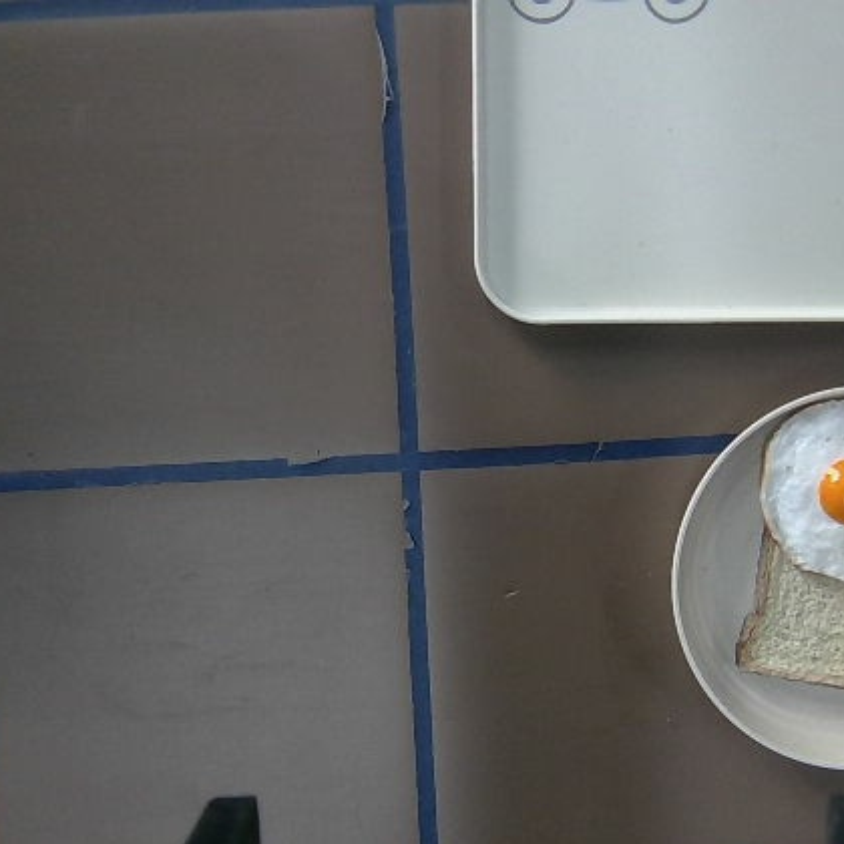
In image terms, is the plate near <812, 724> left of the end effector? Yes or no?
no
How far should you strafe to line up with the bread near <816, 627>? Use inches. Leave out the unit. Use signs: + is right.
6.8
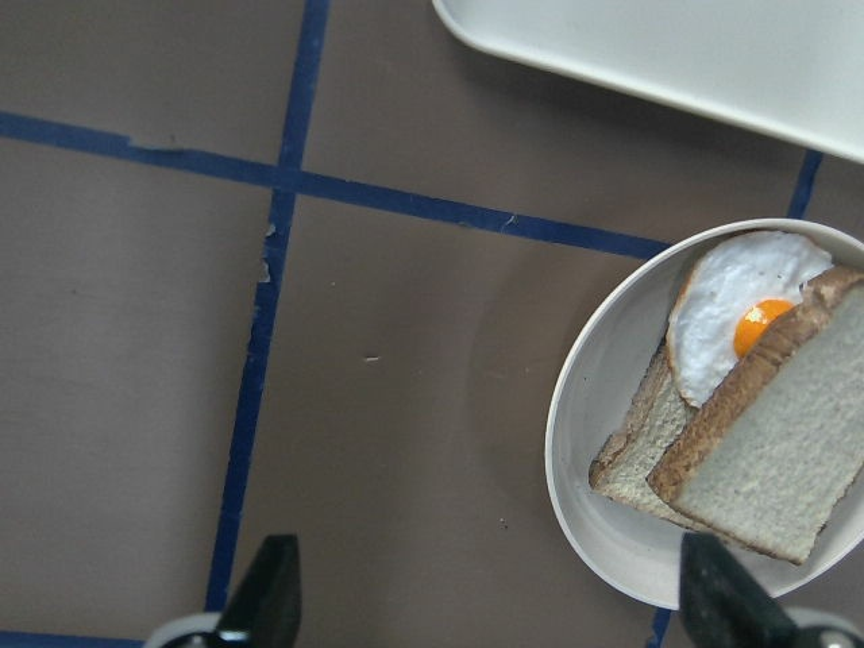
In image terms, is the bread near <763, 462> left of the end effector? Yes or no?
no
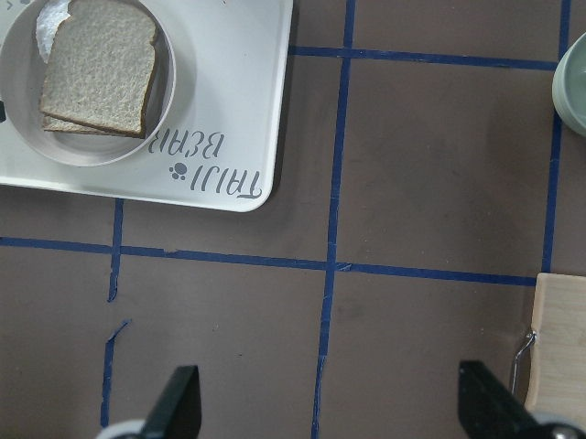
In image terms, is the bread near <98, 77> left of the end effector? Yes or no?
yes
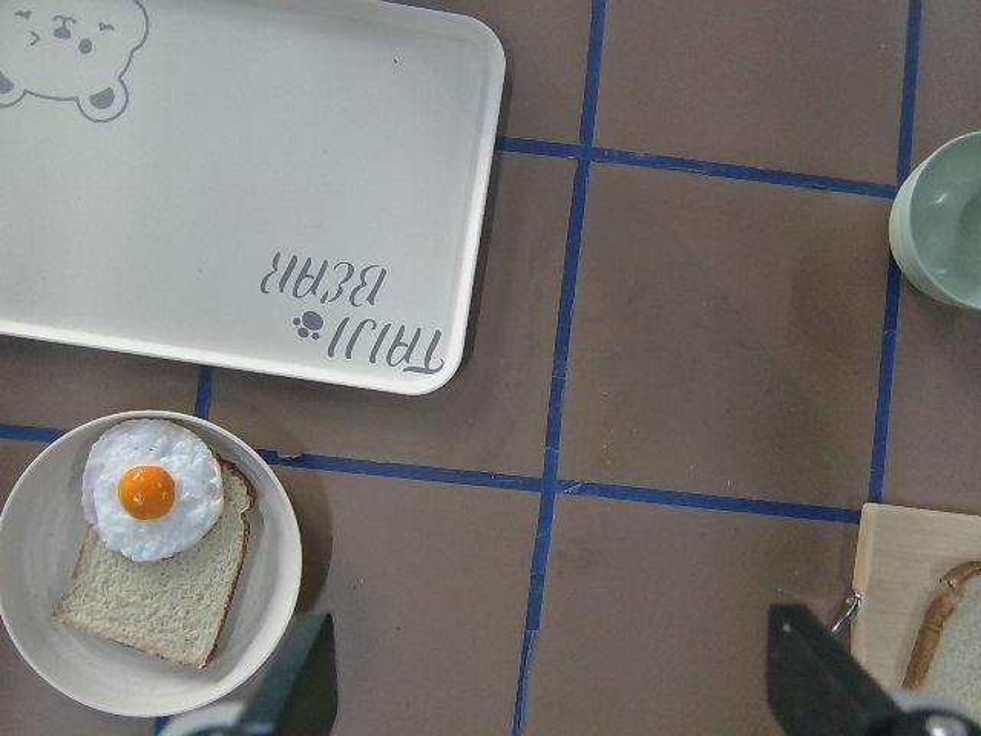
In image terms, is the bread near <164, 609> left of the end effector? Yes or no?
yes
